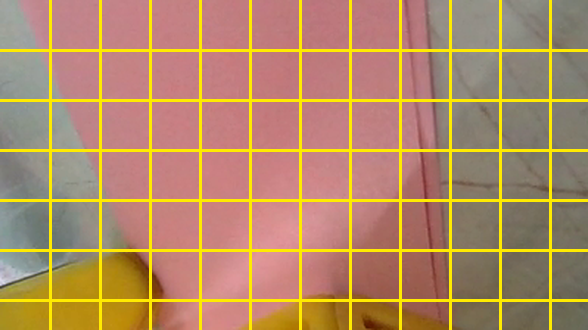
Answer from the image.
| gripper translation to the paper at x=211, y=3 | left 0.7 inches, up 2.0 inches, forward 0.2 inches |
